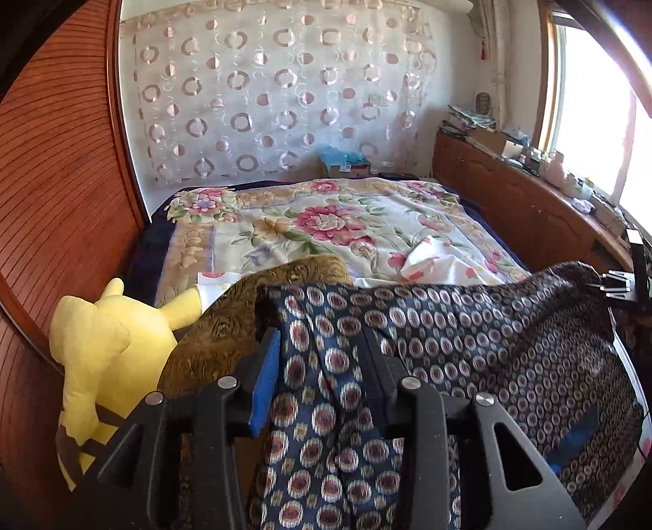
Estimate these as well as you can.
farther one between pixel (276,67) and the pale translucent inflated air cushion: Not in frame.
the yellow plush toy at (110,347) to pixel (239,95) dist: 162.7cm.
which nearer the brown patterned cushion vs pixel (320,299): Pixel (320,299).
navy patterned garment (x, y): (469,326)
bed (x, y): (285,228)
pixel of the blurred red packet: Can't see any blurred red packet.
